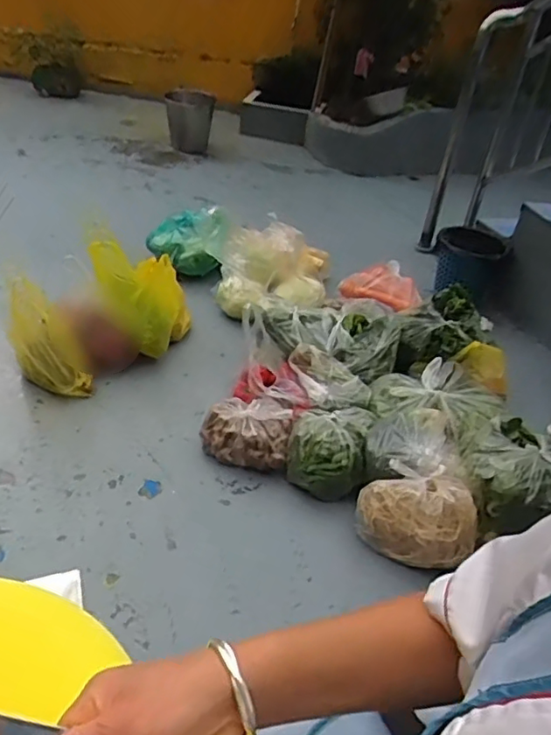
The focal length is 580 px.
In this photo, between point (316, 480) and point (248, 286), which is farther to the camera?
point (248, 286)

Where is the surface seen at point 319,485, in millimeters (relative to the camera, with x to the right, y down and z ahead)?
(114, 304, 1507)

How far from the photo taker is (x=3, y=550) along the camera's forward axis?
4.270 feet

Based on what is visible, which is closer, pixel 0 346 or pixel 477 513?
pixel 477 513

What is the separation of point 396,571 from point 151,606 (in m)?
0.561

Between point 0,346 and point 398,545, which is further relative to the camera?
point 0,346

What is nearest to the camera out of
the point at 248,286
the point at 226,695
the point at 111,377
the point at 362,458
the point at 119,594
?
the point at 226,695

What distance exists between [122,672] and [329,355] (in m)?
1.524

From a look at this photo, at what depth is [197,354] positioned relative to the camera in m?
1.991

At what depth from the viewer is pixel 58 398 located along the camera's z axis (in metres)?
1.722

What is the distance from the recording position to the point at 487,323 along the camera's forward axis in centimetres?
212.4

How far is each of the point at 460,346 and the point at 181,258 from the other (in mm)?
1143

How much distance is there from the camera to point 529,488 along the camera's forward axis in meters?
1.317

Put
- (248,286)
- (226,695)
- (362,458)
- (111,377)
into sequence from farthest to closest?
1. (248,286)
2. (111,377)
3. (362,458)
4. (226,695)

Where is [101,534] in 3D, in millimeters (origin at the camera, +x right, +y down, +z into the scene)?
(-413, 394, 1378)

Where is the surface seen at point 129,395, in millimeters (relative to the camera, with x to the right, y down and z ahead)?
(-446, 87, 1785)

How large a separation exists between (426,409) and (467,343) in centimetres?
28.4

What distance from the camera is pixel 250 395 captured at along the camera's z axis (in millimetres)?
1727

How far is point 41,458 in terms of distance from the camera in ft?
4.997

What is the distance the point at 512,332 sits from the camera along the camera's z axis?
6.825ft

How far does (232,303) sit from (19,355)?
767mm

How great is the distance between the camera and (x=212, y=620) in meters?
1.250

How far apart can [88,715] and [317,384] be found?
4.797ft
